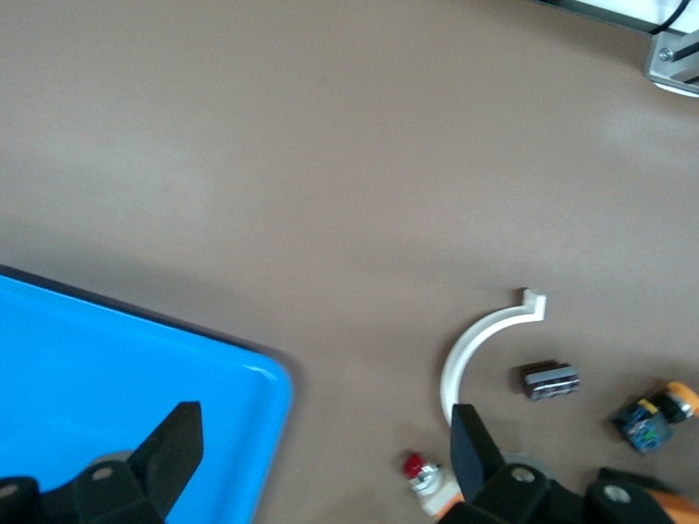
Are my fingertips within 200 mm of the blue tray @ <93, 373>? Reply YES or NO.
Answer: NO.
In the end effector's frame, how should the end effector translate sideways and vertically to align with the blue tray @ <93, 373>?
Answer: Left by 231 mm, down by 57 mm.
